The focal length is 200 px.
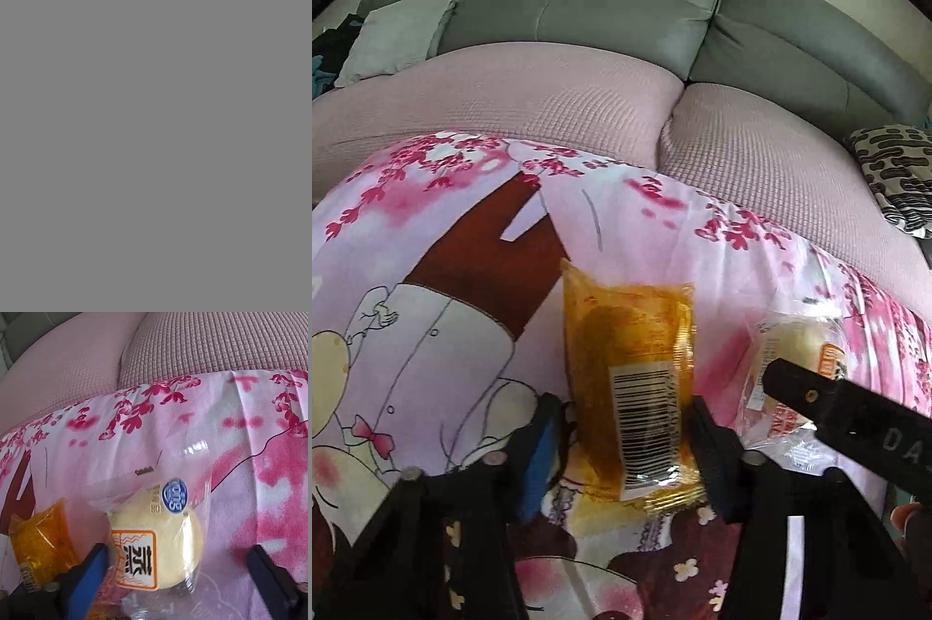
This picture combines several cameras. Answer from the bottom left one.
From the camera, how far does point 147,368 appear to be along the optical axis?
0.800 feet

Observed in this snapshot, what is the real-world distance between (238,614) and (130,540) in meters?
0.081

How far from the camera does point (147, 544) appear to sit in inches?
3.34

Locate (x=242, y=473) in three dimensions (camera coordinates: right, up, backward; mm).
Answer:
(58, -4, -125)

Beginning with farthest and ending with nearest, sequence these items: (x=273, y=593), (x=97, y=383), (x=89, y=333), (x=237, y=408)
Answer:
(x=89, y=333)
(x=97, y=383)
(x=237, y=408)
(x=273, y=593)

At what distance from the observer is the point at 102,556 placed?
9.9 cm

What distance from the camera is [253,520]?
0.110 metres

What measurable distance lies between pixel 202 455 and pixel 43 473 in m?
0.164

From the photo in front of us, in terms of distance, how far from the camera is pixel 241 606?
9.1cm

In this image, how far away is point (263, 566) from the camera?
7.6cm

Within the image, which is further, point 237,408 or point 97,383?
point 97,383

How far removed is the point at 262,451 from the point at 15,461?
29.6 centimetres

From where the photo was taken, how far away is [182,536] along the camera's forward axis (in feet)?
0.295

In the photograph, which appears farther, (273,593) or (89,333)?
(89,333)

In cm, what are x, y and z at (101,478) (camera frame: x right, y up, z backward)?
(-4.4, -1.0, -16.5)

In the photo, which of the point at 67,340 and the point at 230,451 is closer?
the point at 230,451

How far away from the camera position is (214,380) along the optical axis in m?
0.172

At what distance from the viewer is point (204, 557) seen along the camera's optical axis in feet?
0.371

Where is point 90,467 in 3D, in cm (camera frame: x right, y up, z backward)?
(-5.6, 0.0, -17.5)

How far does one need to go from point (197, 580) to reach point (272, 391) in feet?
0.525

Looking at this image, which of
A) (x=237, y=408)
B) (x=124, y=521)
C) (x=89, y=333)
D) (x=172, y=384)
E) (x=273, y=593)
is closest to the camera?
(x=273, y=593)

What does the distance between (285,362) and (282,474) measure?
0.441 ft

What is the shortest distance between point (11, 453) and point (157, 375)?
24.0 centimetres
